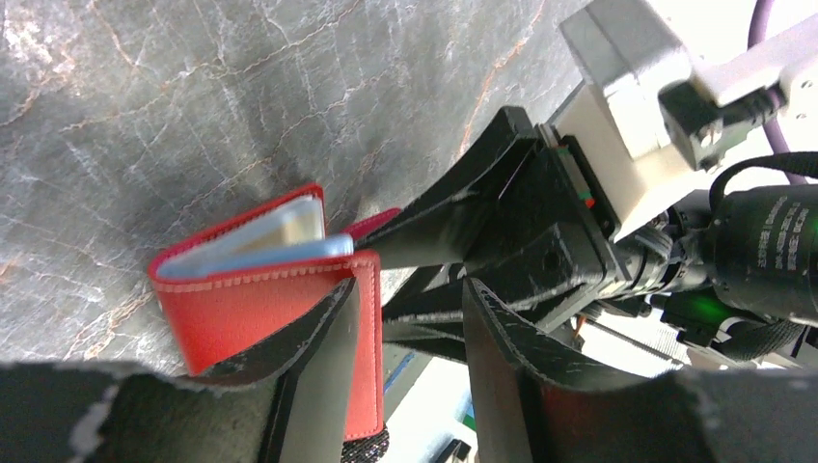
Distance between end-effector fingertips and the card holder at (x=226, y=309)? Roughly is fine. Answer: approx 7cm
